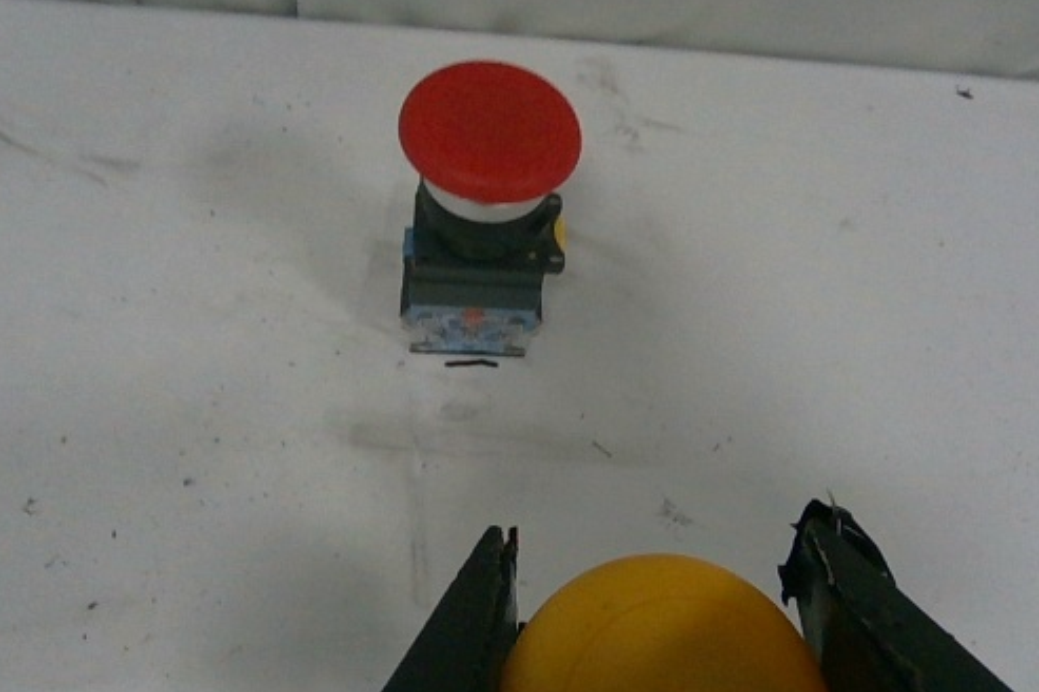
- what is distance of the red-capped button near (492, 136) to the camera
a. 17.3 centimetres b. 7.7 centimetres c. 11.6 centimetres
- a
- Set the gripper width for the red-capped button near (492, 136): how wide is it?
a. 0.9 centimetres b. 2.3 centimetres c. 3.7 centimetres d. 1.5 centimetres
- c
